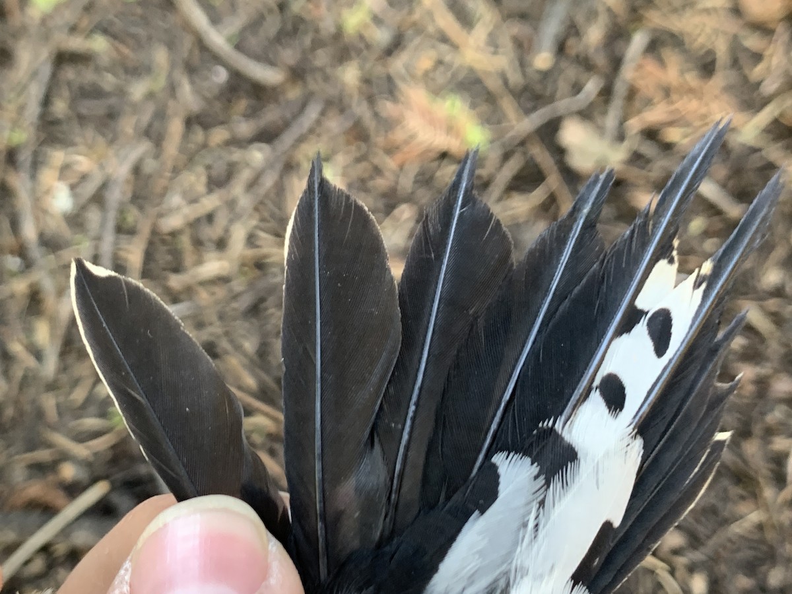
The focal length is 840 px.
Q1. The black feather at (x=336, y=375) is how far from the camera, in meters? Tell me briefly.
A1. Close to 0.095 m.

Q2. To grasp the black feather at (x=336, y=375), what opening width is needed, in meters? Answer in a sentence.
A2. That'd be about 0.011 m.

